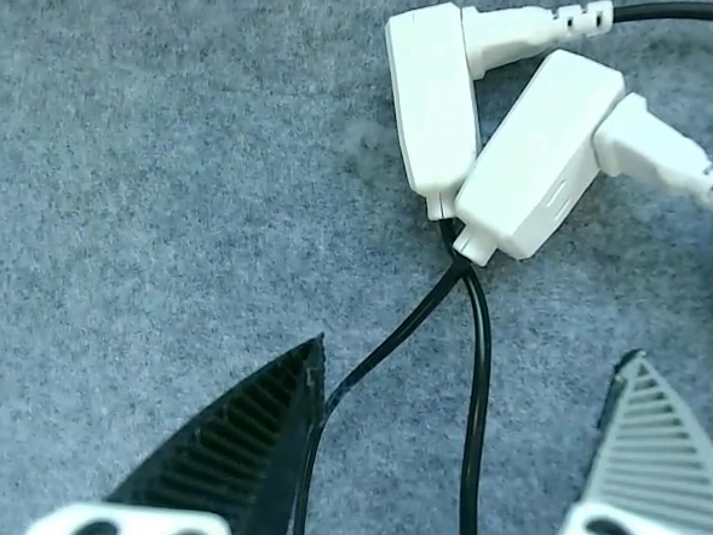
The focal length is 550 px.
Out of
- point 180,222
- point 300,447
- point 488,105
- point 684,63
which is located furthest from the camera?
point 180,222

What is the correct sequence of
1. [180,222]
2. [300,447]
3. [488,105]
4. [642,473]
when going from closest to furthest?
1. [642,473]
2. [300,447]
3. [488,105]
4. [180,222]

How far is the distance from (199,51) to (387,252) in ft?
0.351

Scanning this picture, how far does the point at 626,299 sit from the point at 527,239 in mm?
39

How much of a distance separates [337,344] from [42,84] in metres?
0.174

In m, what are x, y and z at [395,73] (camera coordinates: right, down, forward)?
(0.011, -0.054, 0.154)

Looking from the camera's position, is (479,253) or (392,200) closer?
(479,253)

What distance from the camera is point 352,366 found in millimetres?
188

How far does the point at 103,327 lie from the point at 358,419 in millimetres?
118

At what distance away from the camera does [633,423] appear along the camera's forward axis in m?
0.099

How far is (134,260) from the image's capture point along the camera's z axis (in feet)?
0.729

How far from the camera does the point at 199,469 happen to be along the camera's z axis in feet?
0.289

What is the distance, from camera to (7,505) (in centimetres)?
25.2

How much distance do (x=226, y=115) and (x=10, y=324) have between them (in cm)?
14.4

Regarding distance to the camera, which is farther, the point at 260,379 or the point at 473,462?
the point at 473,462

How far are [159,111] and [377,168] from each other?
0.310ft

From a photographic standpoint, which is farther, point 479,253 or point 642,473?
point 479,253

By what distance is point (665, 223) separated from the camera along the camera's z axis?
0.152m

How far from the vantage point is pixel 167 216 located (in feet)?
0.707

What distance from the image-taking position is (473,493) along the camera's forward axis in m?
0.171

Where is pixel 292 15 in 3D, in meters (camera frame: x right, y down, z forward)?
(-0.022, -0.088, 0.194)

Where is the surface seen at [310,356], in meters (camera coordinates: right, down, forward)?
(-0.010, 0.020, 0.122)

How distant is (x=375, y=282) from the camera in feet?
0.604
